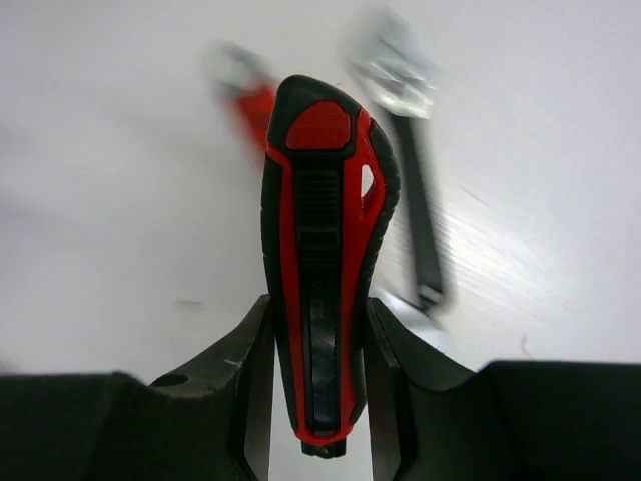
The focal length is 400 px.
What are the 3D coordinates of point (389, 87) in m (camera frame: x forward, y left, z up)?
(0.244, -0.040, 0.097)

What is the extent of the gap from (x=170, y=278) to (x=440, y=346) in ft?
0.624

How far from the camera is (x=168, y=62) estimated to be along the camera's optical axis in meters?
0.261

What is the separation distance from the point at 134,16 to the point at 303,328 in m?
0.255

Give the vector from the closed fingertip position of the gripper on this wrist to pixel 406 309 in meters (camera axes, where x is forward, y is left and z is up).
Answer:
(0.104, -0.054, -0.019)

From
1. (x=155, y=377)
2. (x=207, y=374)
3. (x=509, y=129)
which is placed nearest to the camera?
(x=207, y=374)

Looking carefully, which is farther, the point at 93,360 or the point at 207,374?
the point at 93,360

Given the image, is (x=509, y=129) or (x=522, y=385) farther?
(x=509, y=129)

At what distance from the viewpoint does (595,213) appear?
248 millimetres

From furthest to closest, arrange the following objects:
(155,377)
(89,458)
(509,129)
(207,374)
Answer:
(155,377), (509,129), (207,374), (89,458)

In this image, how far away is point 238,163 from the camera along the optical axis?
0.263 meters

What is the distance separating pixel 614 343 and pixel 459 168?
0.154 meters

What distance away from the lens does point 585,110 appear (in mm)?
243

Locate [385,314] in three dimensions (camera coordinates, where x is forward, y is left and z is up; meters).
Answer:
(0.121, -0.018, -0.022)

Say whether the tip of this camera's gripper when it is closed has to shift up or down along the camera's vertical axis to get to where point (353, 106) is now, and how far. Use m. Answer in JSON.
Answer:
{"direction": "up", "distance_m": 0.057}

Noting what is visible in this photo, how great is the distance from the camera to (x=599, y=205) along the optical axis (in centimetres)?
24.7

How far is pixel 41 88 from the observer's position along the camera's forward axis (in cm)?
27.0

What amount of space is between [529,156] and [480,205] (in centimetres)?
4.3

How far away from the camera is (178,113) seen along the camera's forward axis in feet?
0.865

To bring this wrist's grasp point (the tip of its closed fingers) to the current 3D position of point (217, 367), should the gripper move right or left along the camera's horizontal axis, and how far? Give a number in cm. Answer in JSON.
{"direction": "left", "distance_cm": 2.1}

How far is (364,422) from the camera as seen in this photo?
27.6 centimetres

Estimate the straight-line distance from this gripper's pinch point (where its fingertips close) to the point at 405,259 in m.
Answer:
0.125

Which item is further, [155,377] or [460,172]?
[155,377]

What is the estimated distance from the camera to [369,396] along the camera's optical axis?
12.6cm

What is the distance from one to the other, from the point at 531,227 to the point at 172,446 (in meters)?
0.254

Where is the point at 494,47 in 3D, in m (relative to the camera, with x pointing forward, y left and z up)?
(0.243, -0.105, 0.122)

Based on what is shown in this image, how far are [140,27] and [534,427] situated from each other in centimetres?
31.1
